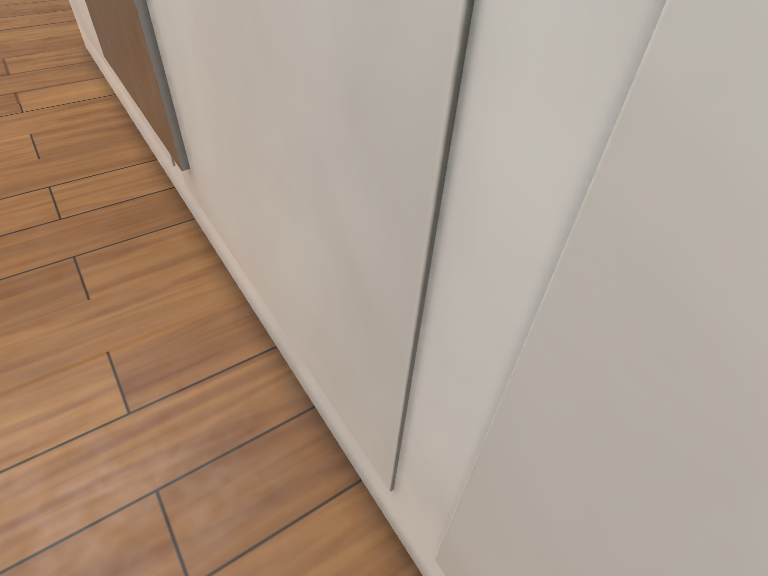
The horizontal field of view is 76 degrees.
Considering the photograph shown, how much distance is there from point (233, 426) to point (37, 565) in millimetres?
260

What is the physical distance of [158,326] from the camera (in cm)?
82.2

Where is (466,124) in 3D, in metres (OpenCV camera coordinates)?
(0.039, -0.076, 0.231)

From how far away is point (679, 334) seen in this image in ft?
0.566

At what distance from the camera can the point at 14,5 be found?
1.831m

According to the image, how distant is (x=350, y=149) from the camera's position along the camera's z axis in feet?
1.069

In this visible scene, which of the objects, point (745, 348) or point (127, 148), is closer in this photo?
point (745, 348)

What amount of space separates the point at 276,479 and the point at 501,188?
0.558 metres

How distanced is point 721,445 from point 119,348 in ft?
2.685

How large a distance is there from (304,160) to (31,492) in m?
0.575

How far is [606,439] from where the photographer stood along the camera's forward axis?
223mm

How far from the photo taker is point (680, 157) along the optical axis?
5.89 inches

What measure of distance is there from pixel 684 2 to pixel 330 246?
31.8cm

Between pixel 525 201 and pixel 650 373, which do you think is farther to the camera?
pixel 525 201

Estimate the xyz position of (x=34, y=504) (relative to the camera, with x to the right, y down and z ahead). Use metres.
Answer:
(-0.437, 0.271, 0.617)

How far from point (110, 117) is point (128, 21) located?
0.668 meters

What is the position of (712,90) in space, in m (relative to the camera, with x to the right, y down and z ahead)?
(0.090, -0.054, 0.136)

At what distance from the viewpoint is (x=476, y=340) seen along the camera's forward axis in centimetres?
29.3

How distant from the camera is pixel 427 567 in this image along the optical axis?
55.4 cm

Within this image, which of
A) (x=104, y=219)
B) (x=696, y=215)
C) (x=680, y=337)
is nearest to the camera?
(x=696, y=215)

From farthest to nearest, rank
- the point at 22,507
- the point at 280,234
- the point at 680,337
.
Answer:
the point at 22,507, the point at 280,234, the point at 680,337

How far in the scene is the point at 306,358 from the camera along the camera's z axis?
0.643m
